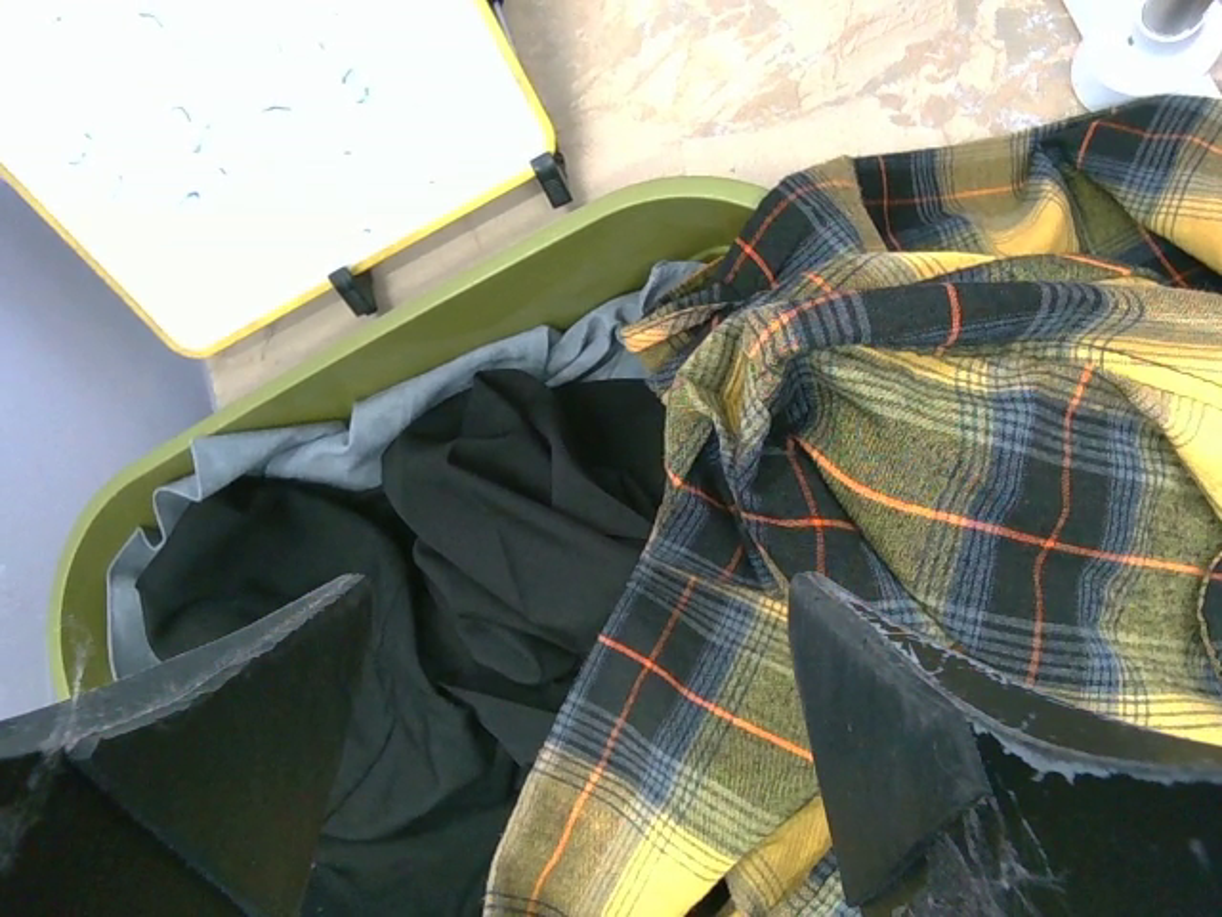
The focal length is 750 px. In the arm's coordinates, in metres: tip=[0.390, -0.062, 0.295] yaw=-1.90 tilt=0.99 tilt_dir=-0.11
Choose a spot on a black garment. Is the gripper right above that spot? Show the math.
Black garment: pixel (524, 488)
Going straight down, the gripper lands at: (683, 576)
Offset right in the image ≈ -0.067 m
Offset up in the image ≈ 0.032 m
Image right, in the arm's axes = (cos(yaw), sin(yaw)) = (cos(-1.90), sin(-1.90)) = (-0.323, -0.946)
Image up, in the arm's axes = (-sin(yaw), cos(yaw)) = (0.946, -0.323)
Move = offset right · image right + offset up · image up = -0.067 · (-0.323, -0.946) + 0.032 · (0.946, -0.323) = (0.052, 0.053) m
Goal = tip + move = (0.390, -0.062) + (0.052, 0.053) = (0.442, -0.009) m
Length of the move = √(0.052² + 0.053²) = 0.074 m
Lined up (within 0.02 m)? 0.074 ≥ 0.02, so no
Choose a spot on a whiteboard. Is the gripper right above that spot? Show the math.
Whiteboard: pixel (226, 151)
Going straight down, the gripper lands at: (683, 576)
Offset right in the image ≈ -0.286 m
Offset up in the image ≈ 0.236 m
Image right, in the arm's axes = (cos(yaw), sin(yaw)) = (cos(-1.90), sin(-1.90)) = (-0.323, -0.946)
Image up, in the arm's axes = (-sin(yaw), cos(yaw)) = (0.946, -0.323)
Move = offset right · image right + offset up · image up = -0.286 · (-0.323, -0.946) + 0.236 · (0.946, -0.323) = (0.316, 0.194) m
Goal = tip + move = (0.390, -0.062) + (0.316, 0.194) = (0.706, 0.132) m
Length of the move = √(0.316² + 0.194²) = 0.371 m
Lined up (within 0.02 m)? 0.371 ≥ 0.02, so no
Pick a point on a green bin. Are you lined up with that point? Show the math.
Green bin: pixel (600, 249)
Going straight down, the gripper lands at: (683, 576)
Offset right in the image ≈ -0.037 m
Offset up in the image ≈ 0.124 m
Image right, in the arm's axes = (cos(yaw), sin(yaw)) = (cos(-1.90), sin(-1.90)) = (-0.323, -0.946)
Image up, in the arm's axes = (-sin(yaw), cos(yaw)) = (0.946, -0.323)
Move = offset right · image right + offset up · image up = -0.037 · (-0.323, -0.946) + 0.124 · (0.946, -0.323) = (0.129, -0.005) m
Goal = tip + move = (0.390, -0.062) + (0.129, -0.005) = (0.519, -0.067) m
Length of the move = √(0.129² + (-0.005)²) = 0.129 m
Lined up (within 0.02 m)? 0.129 ≥ 0.02, so no
